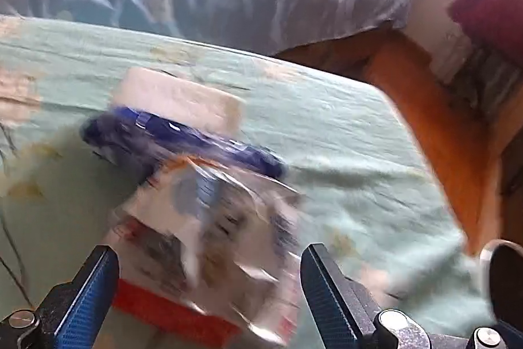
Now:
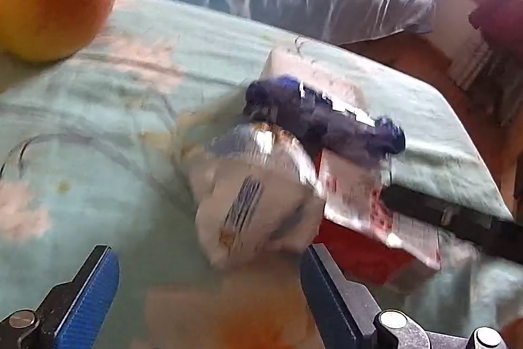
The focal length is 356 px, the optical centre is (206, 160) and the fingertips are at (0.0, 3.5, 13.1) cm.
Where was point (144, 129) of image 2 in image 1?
out of view
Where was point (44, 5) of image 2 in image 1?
out of view
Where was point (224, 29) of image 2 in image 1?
[108, 46]
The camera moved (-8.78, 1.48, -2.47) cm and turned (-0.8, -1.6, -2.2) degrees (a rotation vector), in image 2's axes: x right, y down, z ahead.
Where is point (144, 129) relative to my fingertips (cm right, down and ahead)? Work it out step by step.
Match in image 1: out of view, so can't triangulate
Estimated depth ≈ 19.8 cm
Right of the camera = (x − centre x) × depth ÷ focal length = (144 − 206) × 19.8 ÷ 356 = -3.4 cm
Down from the camera = (y − centre y) × depth ÷ focal length = (129 − 160) × 19.8 ÷ 356 = -1.7 cm
From the fingertips = (right, down, depth) − fingertips = (-3.4, -1.7, 19.8) − (0.0, 3.5, 13.1) = (-3.4, -5.2, 6.7) cm
Between the fingers? no
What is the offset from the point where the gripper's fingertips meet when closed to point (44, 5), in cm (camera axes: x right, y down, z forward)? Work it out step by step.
Match in image 1: out of view, so can't triangulate
Estimated depth ≈ 17.4 cm
Right of the camera ≈ -9.2 cm
Down from the camera ≈ -8.8 cm
From the fingertips = (right, down, depth) − fingertips = (-9.2, -8.8, 17.4) − (0.0, 3.5, 13.1) = (-9.2, -12.3, 4.3) cm
Between the fingers? no
